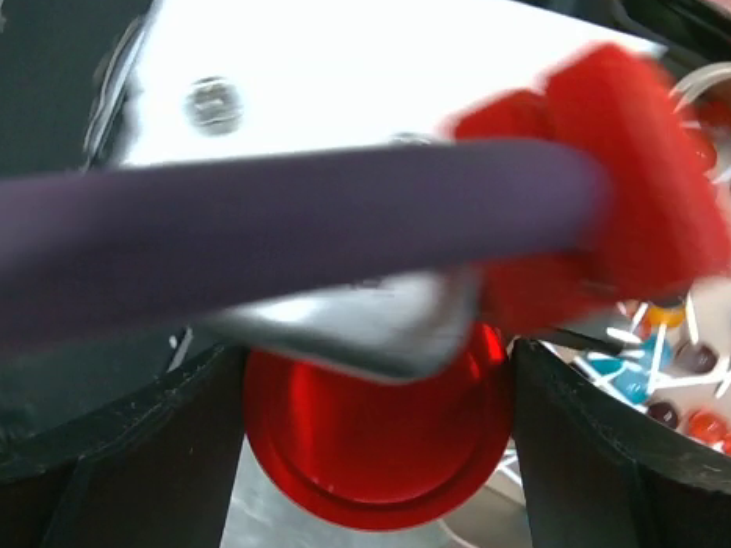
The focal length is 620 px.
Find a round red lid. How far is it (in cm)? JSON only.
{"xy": [368, 456], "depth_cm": 13.6}
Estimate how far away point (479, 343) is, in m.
0.137
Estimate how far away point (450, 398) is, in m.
0.137
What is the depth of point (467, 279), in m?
0.060
